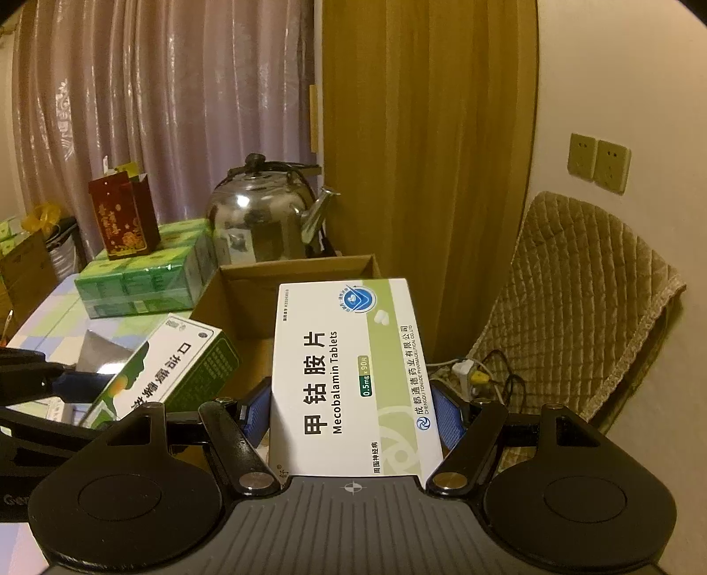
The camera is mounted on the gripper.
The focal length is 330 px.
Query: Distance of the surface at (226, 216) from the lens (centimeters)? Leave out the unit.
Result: 54.7
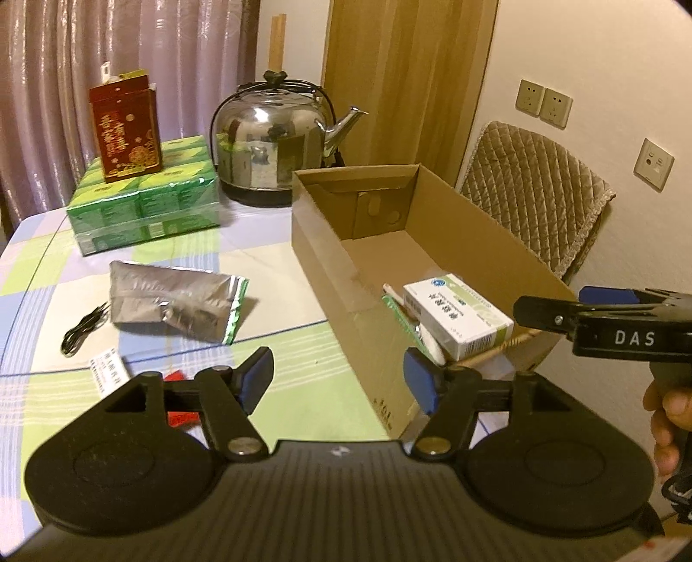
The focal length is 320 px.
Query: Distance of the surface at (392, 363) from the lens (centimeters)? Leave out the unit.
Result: 24.7
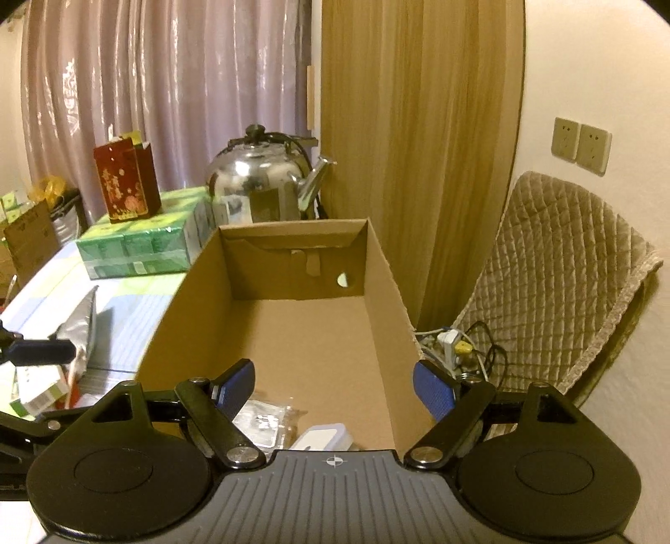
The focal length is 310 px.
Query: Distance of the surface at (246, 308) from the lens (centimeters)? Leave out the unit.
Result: 45.7
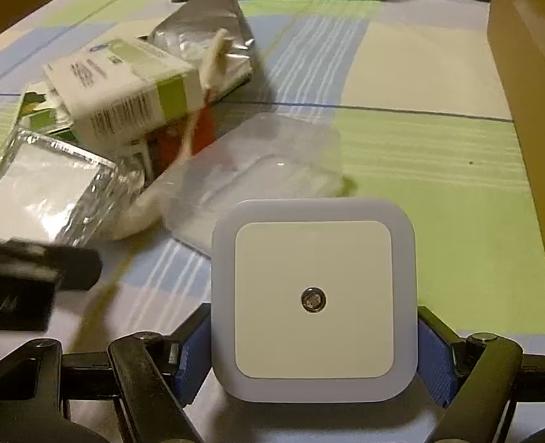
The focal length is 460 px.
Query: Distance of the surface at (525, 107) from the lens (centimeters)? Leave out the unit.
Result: 24.4
